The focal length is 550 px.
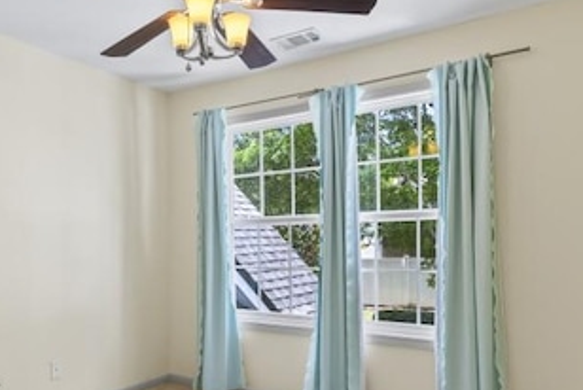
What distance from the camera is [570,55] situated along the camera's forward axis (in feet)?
10.1

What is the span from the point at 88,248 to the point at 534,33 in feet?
10.1

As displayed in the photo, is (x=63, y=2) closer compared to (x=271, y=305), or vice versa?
(x=63, y=2)

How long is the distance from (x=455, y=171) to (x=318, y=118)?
99 cm

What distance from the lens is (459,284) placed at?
3.19 metres

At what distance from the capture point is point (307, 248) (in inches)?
159

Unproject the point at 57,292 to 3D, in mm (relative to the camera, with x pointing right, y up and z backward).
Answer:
(-1572, -655, -3476)

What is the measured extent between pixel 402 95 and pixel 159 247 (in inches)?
86.5

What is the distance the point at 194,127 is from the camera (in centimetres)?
436

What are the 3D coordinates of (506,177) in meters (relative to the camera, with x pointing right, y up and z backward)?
(1.18, 0.09, -3.20)

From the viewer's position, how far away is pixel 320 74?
385 centimetres

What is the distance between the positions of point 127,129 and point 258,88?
1048mm

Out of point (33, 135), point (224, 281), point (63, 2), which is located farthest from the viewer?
point (224, 281)

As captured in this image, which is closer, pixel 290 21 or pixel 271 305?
pixel 290 21

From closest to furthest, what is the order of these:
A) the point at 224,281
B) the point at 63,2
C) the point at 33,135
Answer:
the point at 63,2 → the point at 33,135 → the point at 224,281

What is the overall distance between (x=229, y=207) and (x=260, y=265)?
0.52m

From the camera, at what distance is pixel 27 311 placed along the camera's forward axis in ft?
10.7

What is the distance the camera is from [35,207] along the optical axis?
3.37 meters

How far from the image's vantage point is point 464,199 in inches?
125

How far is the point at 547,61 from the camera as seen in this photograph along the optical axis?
10.3ft

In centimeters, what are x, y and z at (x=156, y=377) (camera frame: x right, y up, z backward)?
(-110, -148, -423)

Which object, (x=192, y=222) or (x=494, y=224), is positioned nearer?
(x=494, y=224)

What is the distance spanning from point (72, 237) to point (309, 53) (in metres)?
2.04
